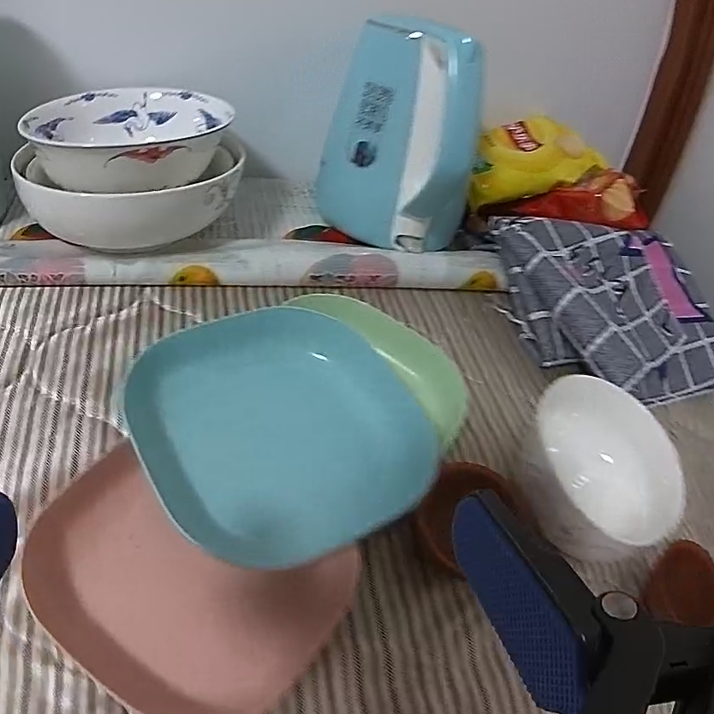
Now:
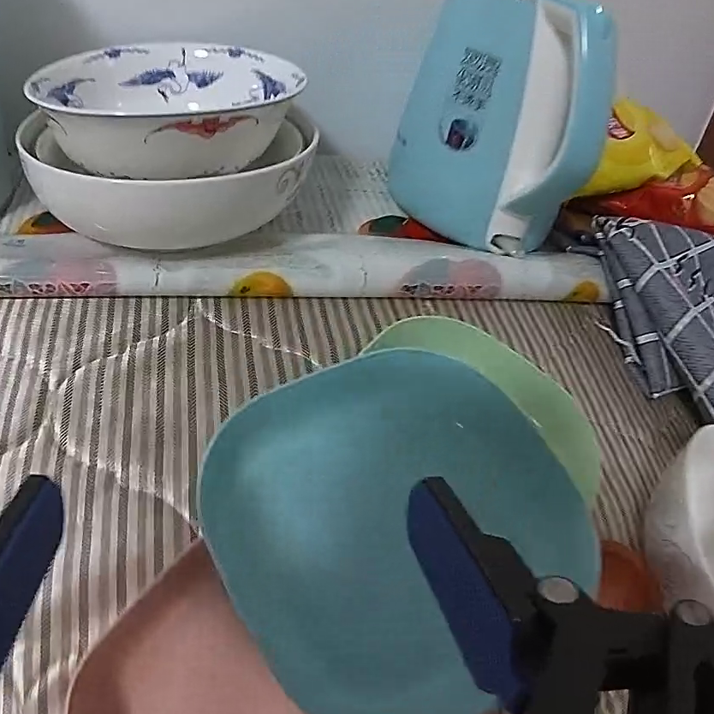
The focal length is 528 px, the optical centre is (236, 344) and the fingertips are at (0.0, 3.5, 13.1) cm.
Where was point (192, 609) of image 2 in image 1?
[121, 491]
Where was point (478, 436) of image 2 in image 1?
[340, 370]
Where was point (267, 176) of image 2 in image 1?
[197, 191]
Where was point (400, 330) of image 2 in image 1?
[298, 304]
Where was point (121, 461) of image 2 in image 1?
[80, 397]
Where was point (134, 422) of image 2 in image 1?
[92, 372]
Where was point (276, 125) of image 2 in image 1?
[211, 152]
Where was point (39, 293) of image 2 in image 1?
[26, 282]
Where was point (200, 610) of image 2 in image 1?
[127, 493]
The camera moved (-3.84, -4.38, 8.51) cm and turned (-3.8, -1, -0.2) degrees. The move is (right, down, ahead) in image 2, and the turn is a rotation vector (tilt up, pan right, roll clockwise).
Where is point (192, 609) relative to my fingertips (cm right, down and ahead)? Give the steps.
In image 1: (121, 491)
Lens distortion: too large to triangulate
Depth by eye ≈ 18.8 cm
Right of the camera ≈ -1.7 cm
Down from the camera ≈ 10.4 cm
From the fingertips = (right, down, depth) - fingertips = (-1.7, 10.4, 18.8) - (0.0, 3.5, 13.1) = (-1.7, 6.9, 5.7) cm
Between the fingers? no
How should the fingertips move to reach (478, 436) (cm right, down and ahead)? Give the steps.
In image 1: (340, 370)
Lens distortion: too large to triangulate
Depth by eye ≈ 20.3 cm
Right of the camera ≈ 10.2 cm
Down from the camera ≈ 3.8 cm
From the fingertips = (right, down, depth) - fingertips = (10.2, 3.8, 20.3) - (0.0, 3.5, 13.1) = (10.2, 0.3, 7.2) cm
Between the fingers? no
